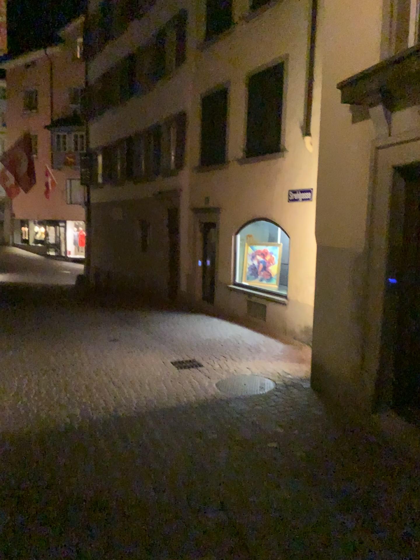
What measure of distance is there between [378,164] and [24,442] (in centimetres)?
393

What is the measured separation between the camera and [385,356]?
4.47 m

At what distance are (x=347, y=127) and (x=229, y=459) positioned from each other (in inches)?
131

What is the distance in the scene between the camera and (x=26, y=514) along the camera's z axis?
285 cm

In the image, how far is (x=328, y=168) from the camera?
16.0 ft

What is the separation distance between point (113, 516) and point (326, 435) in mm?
2038

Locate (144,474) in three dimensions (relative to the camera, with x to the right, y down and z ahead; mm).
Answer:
(-468, 1450, 3379)

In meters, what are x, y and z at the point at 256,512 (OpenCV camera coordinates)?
(0.29, 1.47, 2.89)

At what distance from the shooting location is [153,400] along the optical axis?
191 inches

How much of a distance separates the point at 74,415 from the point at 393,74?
409 cm

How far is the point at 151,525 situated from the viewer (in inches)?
108

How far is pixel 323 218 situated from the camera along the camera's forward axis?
4.91m

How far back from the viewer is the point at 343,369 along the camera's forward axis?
4816mm

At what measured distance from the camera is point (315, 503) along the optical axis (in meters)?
3.00

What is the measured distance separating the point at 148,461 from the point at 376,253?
2745mm

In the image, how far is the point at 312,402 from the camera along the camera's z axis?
494 cm

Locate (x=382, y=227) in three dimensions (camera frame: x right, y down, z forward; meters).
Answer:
(1.61, -0.43, 4.32)

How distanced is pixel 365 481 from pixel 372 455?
46cm
